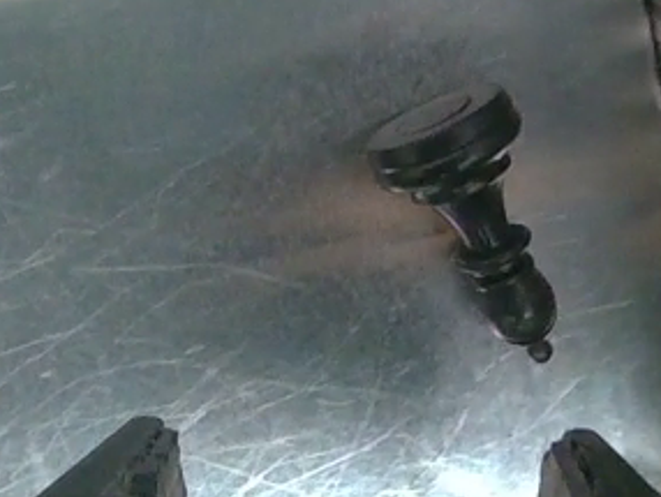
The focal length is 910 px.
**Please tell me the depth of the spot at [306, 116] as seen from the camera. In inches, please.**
4.9

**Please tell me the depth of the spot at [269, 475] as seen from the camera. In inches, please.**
5.2

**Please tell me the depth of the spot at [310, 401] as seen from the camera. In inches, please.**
5.1

